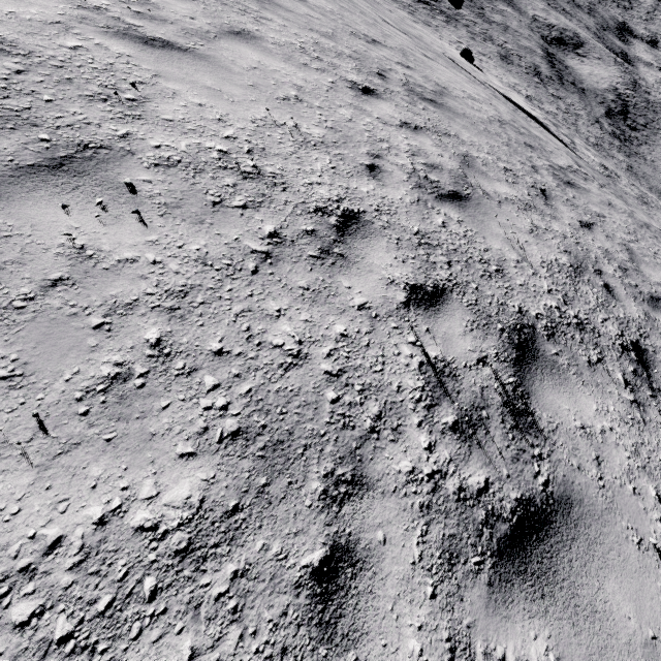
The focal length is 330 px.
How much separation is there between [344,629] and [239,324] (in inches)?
65.8

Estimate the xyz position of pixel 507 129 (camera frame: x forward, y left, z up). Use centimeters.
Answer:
(923, -494, 561)

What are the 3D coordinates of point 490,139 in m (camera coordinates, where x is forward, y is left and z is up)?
(7.55, -3.65, 4.36)

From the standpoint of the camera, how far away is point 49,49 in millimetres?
2936

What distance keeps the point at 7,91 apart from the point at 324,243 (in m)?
2.64

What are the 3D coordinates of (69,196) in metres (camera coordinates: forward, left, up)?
(2.18, 1.72, 0.88)

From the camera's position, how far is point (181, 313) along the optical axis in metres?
2.03

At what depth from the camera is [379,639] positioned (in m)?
1.53

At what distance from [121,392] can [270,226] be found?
171 cm

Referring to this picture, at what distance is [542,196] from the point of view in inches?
261

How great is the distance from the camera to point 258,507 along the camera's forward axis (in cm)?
164

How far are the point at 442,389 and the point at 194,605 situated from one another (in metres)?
1.98

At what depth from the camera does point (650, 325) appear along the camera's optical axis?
193 inches

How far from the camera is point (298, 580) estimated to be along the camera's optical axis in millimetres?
1534

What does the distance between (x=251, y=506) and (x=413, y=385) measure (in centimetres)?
138

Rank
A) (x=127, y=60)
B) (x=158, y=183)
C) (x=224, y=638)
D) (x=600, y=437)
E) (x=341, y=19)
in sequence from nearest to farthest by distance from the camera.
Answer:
1. (x=224, y=638)
2. (x=158, y=183)
3. (x=600, y=437)
4. (x=127, y=60)
5. (x=341, y=19)

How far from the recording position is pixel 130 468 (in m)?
1.52

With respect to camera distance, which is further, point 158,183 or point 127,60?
point 127,60

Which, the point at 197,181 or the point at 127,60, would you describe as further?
the point at 127,60

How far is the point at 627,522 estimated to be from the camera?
2.52 m

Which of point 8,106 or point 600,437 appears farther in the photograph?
point 600,437

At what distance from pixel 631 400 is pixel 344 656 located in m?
3.83

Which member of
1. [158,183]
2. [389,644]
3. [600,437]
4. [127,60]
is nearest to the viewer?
[389,644]
